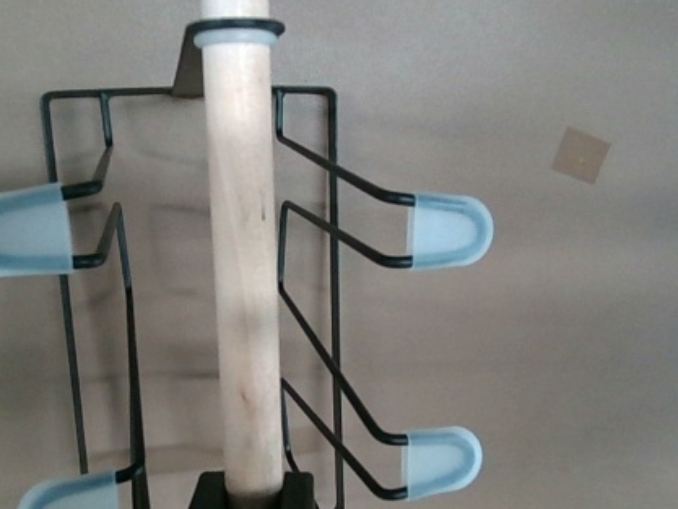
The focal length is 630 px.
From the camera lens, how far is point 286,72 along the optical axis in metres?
0.298

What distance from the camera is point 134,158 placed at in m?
0.287

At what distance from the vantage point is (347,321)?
0.338m

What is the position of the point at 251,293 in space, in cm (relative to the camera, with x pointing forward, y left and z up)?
(13.5, 1.9, -0.8)

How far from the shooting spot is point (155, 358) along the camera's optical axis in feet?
1.031

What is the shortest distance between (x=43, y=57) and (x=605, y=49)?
27.8 centimetres

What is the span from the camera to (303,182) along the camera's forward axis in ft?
1.023

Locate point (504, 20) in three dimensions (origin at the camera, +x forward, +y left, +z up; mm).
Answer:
(320, -81, 116)

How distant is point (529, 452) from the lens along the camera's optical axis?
397mm

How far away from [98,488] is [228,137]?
0.097 metres

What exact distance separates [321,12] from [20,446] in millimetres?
263

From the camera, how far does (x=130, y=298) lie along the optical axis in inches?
11.82

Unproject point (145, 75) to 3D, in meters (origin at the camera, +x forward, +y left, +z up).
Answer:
(0.281, 0.088, 0.081)

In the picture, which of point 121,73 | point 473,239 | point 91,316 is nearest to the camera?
point 473,239

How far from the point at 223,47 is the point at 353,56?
0.624 ft

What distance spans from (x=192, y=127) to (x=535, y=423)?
0.884ft

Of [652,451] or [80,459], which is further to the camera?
[652,451]

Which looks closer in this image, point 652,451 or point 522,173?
point 522,173

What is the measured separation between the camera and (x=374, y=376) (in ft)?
1.153

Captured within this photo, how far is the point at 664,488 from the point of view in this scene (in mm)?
437

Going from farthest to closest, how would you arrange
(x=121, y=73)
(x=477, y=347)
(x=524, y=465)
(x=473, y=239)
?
(x=524, y=465) → (x=477, y=347) → (x=121, y=73) → (x=473, y=239)

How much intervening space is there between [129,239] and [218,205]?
180 millimetres

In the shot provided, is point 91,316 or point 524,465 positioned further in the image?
point 524,465
